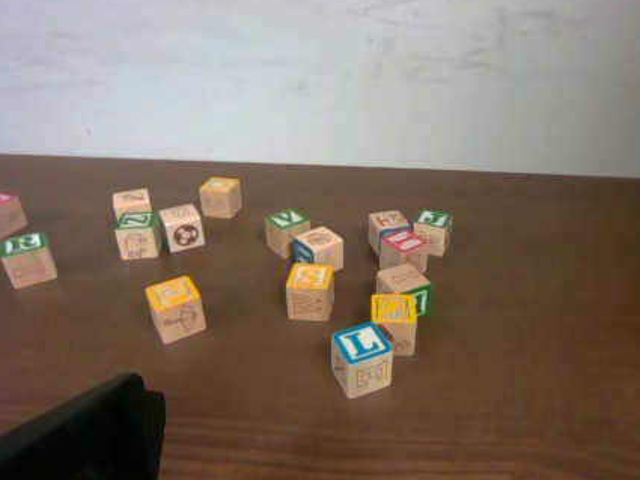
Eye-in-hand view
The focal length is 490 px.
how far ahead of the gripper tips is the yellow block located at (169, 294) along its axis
Estimated 215 millimetres.

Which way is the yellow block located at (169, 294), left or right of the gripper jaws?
Left!

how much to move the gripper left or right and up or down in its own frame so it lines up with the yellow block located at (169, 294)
Move 155 millimetres left and 114 millimetres down.

